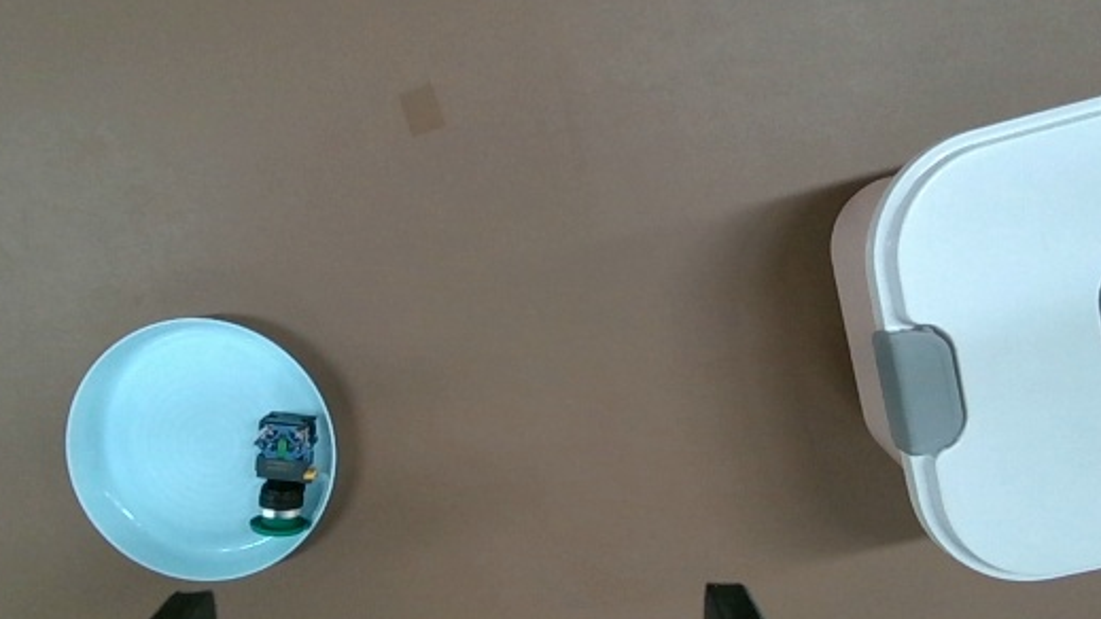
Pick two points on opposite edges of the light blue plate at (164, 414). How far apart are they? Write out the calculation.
Actual span ≈ 18.3 cm
Edges: (68, 449), (334, 449)
Span in the image = 334 - 68 = 266 px
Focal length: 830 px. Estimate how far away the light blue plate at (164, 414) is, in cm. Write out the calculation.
Depth = focal length * actual span / span in the image = 830 * 18.3 / 266 = 57.1 cm
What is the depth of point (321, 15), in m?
0.542
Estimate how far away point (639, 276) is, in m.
0.557
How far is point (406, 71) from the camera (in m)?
0.545
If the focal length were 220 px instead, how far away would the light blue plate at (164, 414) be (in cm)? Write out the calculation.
Depth = focal length * actual span / span in the image = 220 * 18.3 / 266 = 15.1 cm
